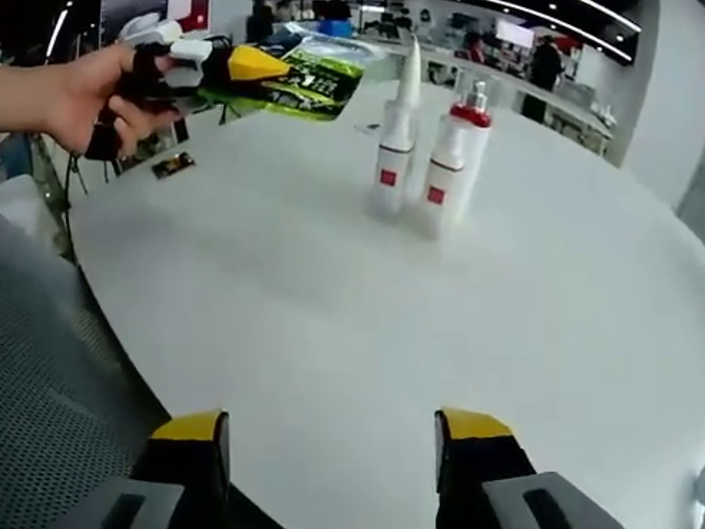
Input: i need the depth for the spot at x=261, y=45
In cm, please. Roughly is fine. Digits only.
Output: 21
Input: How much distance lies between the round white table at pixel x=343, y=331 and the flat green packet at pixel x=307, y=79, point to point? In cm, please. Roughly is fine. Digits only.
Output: 19
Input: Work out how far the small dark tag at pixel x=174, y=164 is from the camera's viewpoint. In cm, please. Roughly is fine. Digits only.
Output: 39
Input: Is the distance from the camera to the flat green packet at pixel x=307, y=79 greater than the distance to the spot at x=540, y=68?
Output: nope
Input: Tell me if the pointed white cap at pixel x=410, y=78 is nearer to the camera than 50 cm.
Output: yep
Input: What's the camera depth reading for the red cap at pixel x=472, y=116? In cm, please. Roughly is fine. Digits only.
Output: 22
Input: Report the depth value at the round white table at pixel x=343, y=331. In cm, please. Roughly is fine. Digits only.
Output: 21
